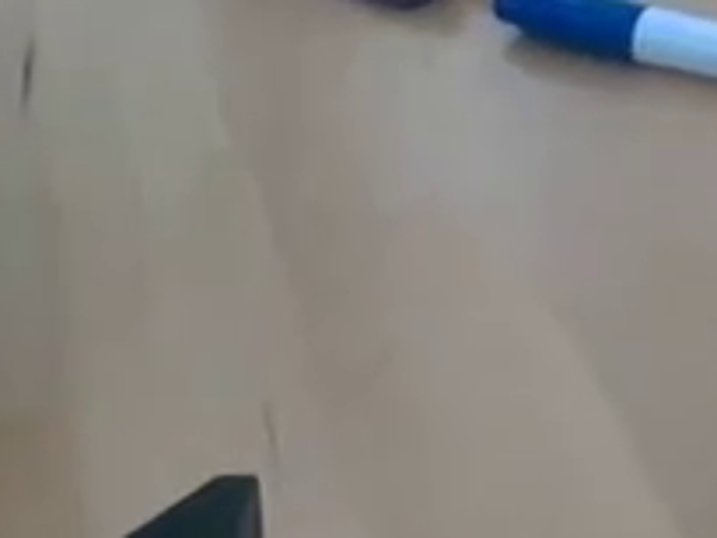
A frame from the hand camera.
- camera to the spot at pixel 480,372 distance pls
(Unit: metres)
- 0.209 metres.
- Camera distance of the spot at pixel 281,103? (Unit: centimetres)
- 28.5 centimetres.
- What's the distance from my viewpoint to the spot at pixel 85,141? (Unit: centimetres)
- 29.5 centimetres.
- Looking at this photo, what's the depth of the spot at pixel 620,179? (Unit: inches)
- 9.3 inches.
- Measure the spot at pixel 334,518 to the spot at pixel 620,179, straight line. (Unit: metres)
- 0.094 metres.
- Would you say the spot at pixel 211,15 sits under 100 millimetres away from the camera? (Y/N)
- N.
